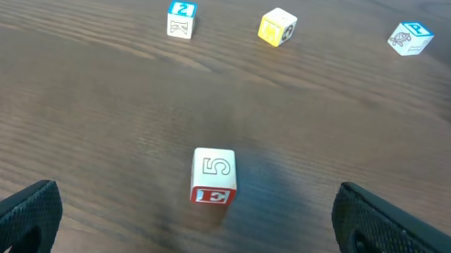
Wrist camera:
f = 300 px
Prompt: A hand reaching in from which edge of the photo is more likely to knock the blue-and-white block at pixel (410, 37), right or left?
1. left
2. right
Response: 2.

Prompt: Of the yellow block at pixel (277, 26) and the blue-and-white block at pixel (410, 37), how many sit further left in the photo than the blue-and-white block at pixel (410, 37): none or one?
1. none
2. one
Response: 2.

